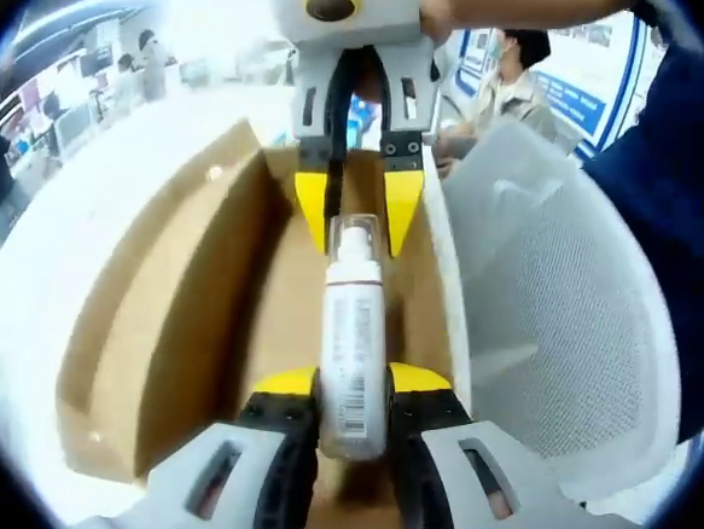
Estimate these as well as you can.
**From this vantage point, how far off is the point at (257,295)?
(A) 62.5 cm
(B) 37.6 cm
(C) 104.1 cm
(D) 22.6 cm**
(D) 22.6 cm

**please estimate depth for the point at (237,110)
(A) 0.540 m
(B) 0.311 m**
(A) 0.540 m

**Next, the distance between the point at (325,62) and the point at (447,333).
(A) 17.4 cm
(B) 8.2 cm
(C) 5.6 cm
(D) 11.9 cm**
(A) 17.4 cm

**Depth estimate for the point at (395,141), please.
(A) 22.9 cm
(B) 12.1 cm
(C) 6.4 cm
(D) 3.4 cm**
(B) 12.1 cm

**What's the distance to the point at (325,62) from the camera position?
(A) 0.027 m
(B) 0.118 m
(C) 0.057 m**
(B) 0.118 m

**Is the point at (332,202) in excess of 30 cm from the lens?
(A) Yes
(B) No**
(B) No

